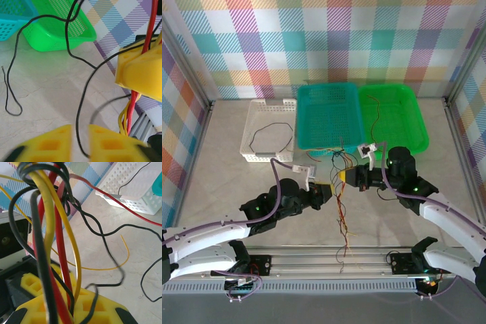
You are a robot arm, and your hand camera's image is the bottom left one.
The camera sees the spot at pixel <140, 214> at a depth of 39.7 cm.
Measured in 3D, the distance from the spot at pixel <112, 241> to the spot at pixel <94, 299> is 36.2 cm.
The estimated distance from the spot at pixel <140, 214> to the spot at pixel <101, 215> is 16.3 cm.
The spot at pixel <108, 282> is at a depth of 35.6 cm.
